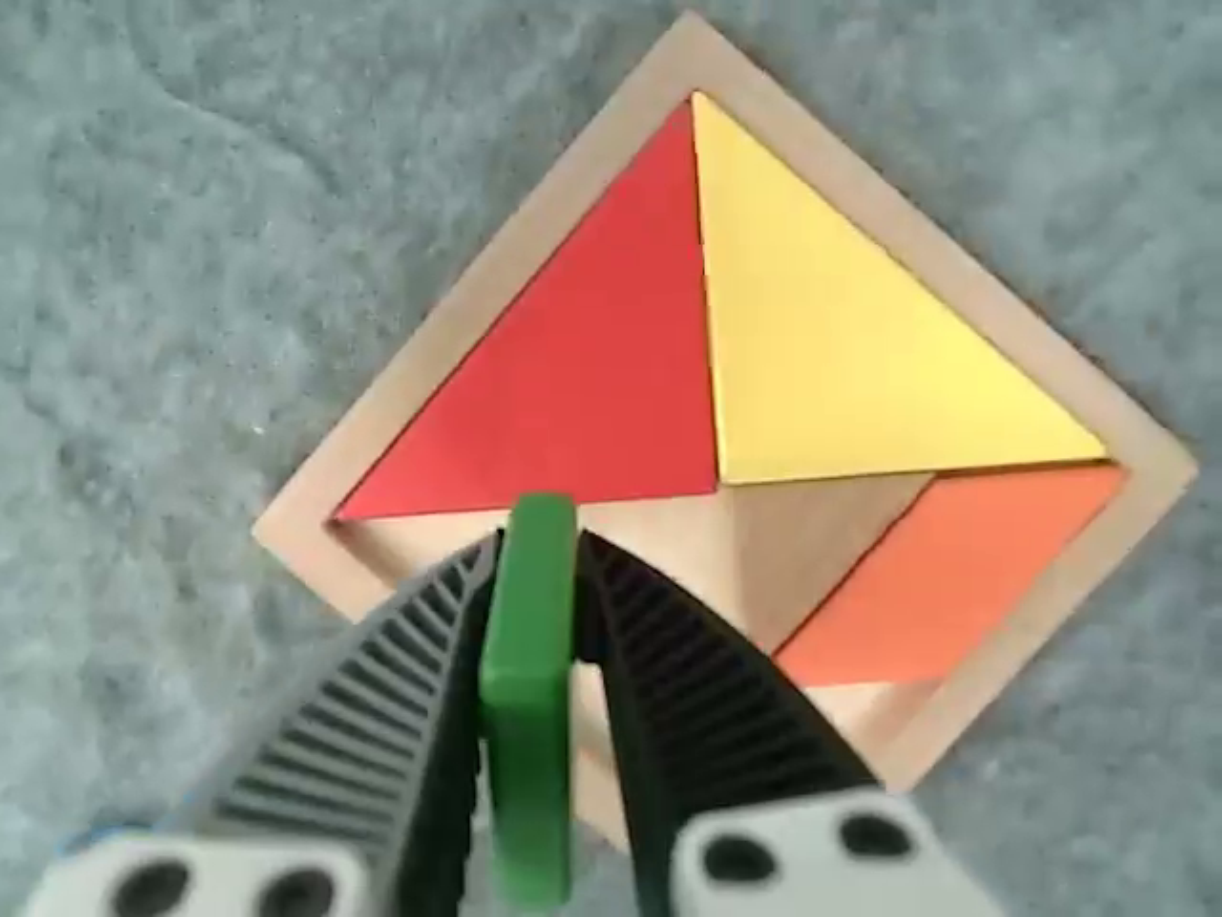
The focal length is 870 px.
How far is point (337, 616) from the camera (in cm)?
15.6
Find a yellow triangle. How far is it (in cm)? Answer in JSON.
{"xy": [841, 354], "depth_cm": 14.5}
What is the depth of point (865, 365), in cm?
14.5
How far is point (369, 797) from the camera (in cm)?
7.9
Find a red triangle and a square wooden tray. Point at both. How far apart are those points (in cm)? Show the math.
Red triangle: pixel (564, 373), depth: about 14.6 cm
Square wooden tray: pixel (493, 287), depth: about 14.5 cm
Gap in the image plane: about 1.9 cm
Depth gap = 14.6 - 14.5 = 0.1 cm
Total distance = sqrt(gap in the image plane^2 + depth gap^2) = sqrt(1.9^2 + 0.1^2) = 1.9 cm
